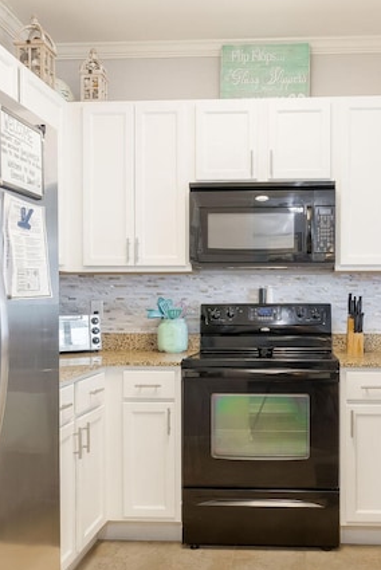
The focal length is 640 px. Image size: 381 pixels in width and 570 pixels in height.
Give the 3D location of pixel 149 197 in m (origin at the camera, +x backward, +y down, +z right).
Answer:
(-3.54, -0.47, -0.21)

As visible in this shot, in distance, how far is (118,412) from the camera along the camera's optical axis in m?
3.24

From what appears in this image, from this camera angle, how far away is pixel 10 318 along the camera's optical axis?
1850mm

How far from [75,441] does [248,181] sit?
5.14 feet

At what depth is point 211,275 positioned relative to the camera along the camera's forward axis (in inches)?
148

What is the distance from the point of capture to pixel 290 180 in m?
3.33

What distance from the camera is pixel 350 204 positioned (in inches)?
130

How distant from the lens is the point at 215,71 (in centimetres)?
386

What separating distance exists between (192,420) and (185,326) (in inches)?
27.7

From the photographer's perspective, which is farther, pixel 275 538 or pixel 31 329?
pixel 275 538

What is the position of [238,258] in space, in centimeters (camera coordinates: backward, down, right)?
(-337, -14, 26)

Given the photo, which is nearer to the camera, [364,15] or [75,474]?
[75,474]

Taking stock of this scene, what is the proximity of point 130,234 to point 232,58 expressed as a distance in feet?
3.90

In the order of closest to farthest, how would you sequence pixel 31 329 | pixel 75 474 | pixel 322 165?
pixel 31 329 < pixel 75 474 < pixel 322 165

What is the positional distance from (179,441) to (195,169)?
4.70 ft

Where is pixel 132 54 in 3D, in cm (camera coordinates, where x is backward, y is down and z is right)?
(-394, -137, -33)

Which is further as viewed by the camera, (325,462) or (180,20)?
(180,20)

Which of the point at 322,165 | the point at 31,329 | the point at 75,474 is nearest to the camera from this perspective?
the point at 31,329

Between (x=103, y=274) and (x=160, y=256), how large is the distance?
0.46 metres

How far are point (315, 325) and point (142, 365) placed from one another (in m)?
1.03

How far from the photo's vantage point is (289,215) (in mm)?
3316

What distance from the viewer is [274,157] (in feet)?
11.2

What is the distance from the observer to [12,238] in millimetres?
1889
